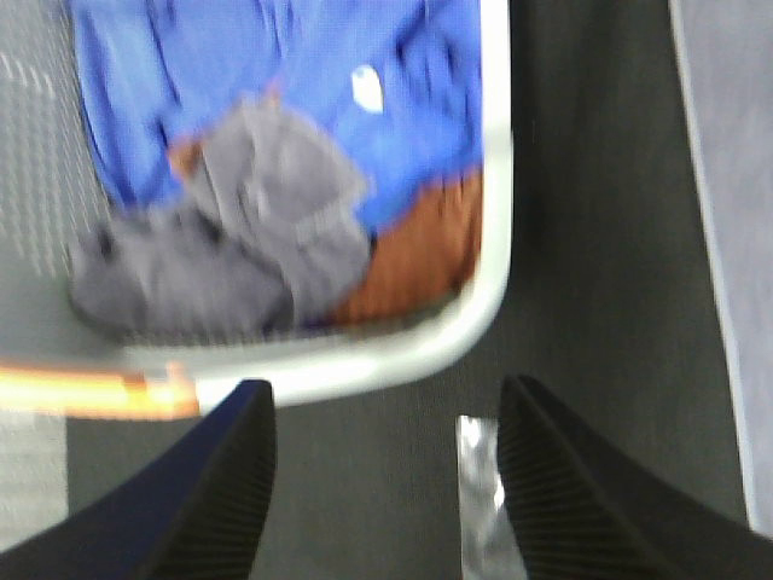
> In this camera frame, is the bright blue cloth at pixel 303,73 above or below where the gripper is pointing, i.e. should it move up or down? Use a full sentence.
Judging by the wrist camera, the tool tip reaches alignment with the bright blue cloth at pixel 303,73 by moving up.
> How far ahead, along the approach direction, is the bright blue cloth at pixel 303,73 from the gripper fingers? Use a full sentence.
To be level with the bright blue cloth at pixel 303,73, the gripper must still advance 24.8 cm.
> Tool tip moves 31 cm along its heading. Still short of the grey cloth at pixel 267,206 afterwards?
No
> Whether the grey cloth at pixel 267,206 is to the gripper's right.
No
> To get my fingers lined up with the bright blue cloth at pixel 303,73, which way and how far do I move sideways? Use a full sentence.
The side offset from the fingertips to the bright blue cloth at pixel 303,73 works out to 4.1 cm to the left.
